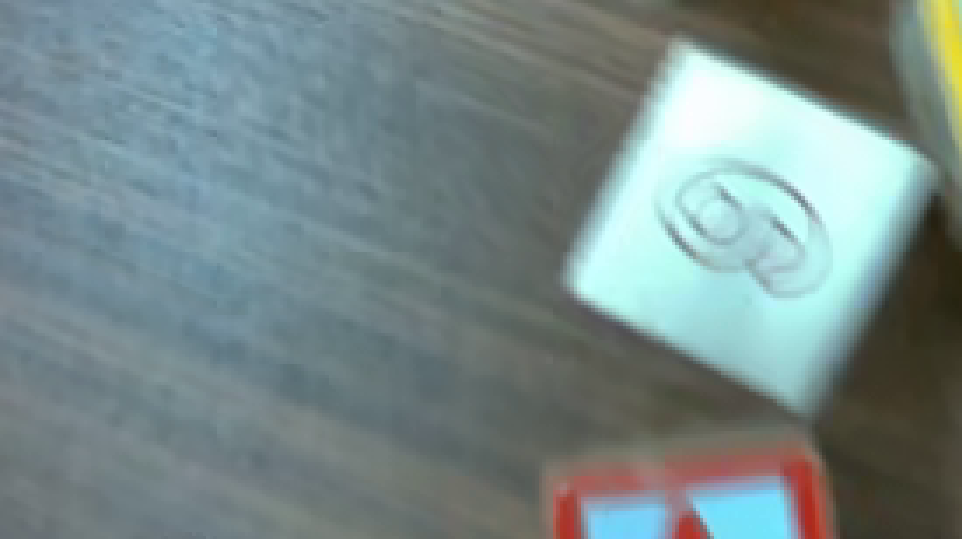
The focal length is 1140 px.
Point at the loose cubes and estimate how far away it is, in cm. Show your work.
Position in the image: (750, 229)
Edge pixels: (619, 162), (882, 293)
Span in pixels = sqrt((882 - 619)**2 + (293 - 162)**2) = 294 px
Real span ~ 3.2 cm
Distance = focal length * real span / span in pixels = 1140 * 3.2 / 294 = 12.4 cm
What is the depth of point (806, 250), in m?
0.121
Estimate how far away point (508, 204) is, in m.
0.157
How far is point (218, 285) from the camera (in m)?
0.161
